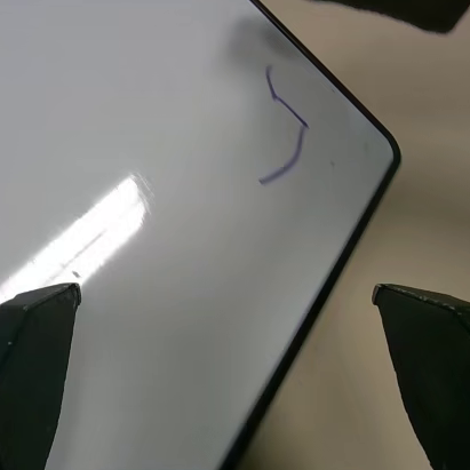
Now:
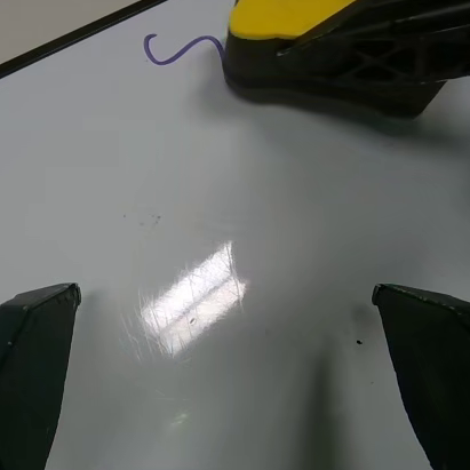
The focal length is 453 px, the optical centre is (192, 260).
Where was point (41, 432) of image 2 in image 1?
on the gripper
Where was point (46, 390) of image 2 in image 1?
on the gripper
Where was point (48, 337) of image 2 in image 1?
on the gripper
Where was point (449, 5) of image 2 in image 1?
out of view
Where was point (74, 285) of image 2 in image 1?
on the gripper
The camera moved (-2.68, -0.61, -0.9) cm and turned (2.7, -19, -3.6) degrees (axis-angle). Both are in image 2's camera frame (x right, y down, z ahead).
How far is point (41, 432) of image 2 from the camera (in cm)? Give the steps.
Match in image 1: it moves with the camera, so can't triangulate
Depth by eye: about 7.7 cm
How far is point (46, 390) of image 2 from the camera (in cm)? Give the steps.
Match in image 1: it moves with the camera, so can't triangulate
Depth by eye: about 8.0 cm
